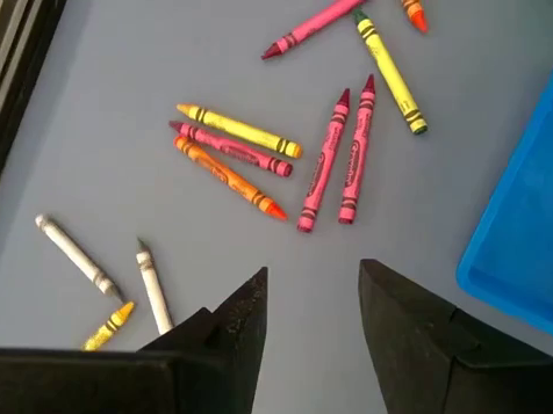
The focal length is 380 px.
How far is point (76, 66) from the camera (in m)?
0.28
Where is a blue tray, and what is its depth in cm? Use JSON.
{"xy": [548, 264], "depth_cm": 19.4}
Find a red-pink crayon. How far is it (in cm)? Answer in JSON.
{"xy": [321, 174], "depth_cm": 22.4}
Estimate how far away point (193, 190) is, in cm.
24.9
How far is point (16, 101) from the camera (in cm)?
28.6
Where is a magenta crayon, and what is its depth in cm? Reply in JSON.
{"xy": [352, 184], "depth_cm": 21.8}
